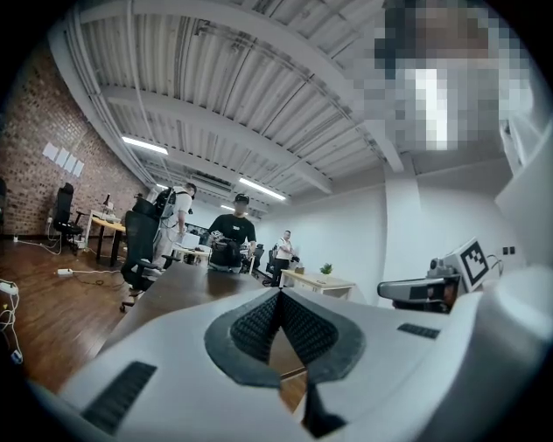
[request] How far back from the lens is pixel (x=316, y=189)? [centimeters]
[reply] about 346.2 cm
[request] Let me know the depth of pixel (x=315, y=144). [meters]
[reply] about 2.119 m
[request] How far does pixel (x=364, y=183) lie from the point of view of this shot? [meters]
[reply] about 2.327 m
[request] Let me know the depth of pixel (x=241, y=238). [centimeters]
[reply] about 143.0 cm
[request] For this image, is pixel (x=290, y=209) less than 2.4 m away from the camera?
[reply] no
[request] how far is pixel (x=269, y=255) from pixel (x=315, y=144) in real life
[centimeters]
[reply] about 303.0 cm
